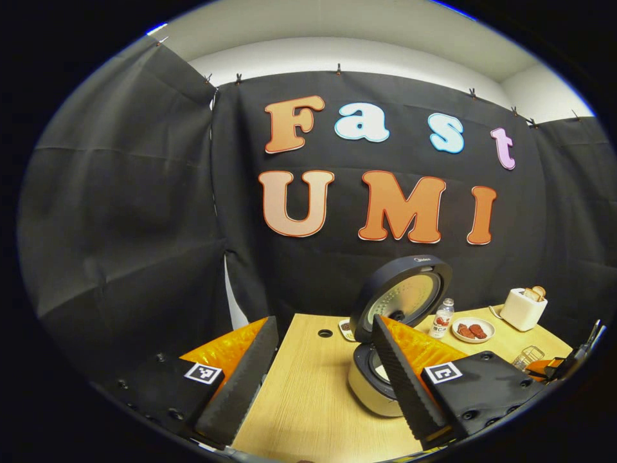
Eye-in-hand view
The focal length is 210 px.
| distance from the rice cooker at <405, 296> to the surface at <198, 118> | 44 inches |
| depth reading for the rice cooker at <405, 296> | 15 inches |
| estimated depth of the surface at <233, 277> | 38 inches |
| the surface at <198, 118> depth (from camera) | 29 inches |
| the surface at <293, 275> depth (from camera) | 36 inches |
